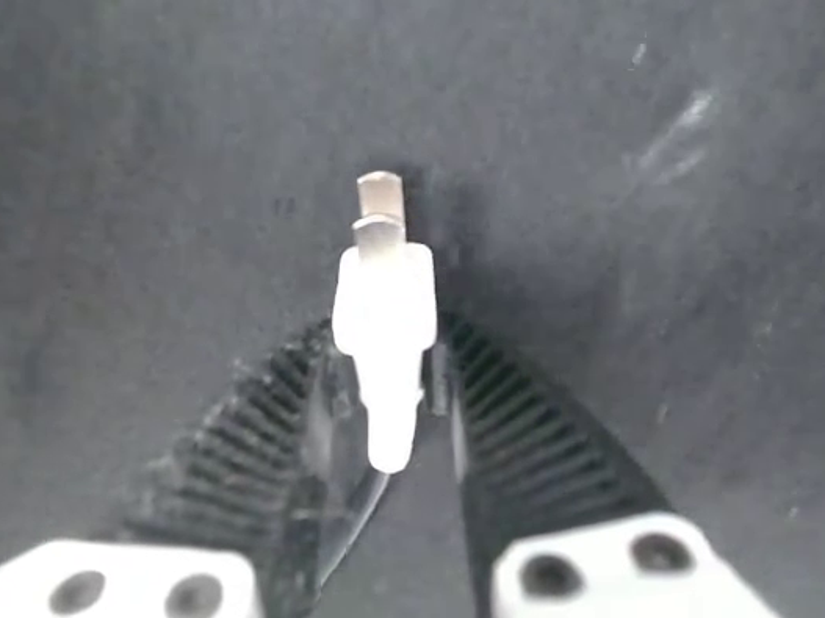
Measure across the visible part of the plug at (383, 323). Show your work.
True size ~ 1.6 cm
Opposite edges: (332, 323), (435, 323)
Size in pixels = 435 - 332 = 103 px
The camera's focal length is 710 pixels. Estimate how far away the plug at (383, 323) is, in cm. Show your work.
Distance = focal length * true size / size in pixels = 710 * 1.6 / 103 = 11.0 cm
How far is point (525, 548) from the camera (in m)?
0.076
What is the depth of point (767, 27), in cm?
9.7
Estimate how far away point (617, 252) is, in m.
0.113
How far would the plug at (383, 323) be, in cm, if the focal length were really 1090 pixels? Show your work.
Distance = focal length * true size / size in pixels = 1090 * 1.6 / 103 = 16.9 cm
